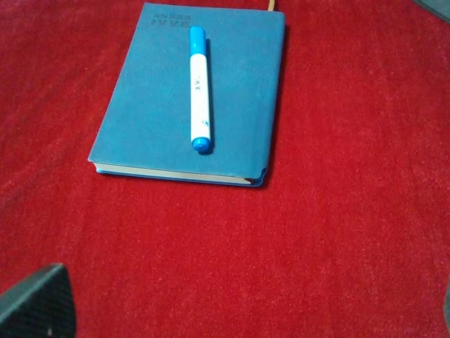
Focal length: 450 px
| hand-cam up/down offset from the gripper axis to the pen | up by 0.5 inches |
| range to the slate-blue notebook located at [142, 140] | 15.4 inches |
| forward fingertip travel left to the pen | 13.1 inches |
